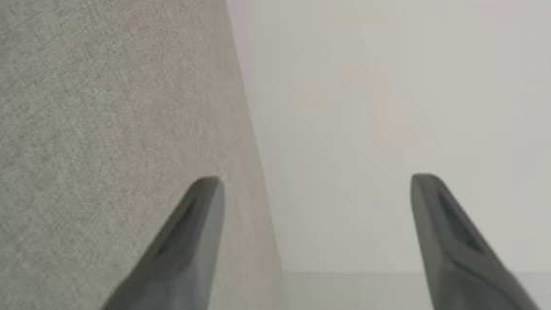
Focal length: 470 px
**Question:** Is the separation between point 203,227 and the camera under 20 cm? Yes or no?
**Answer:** Yes.

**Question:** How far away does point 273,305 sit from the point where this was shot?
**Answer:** ~50.3 cm.

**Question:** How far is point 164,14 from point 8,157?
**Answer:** ~12.9 cm.

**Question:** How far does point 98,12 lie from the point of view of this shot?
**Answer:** ~20.8 cm.

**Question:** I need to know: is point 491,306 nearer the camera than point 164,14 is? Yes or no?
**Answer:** Yes.

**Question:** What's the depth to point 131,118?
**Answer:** ~23.3 cm.

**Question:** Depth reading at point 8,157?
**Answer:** ~16.7 cm.

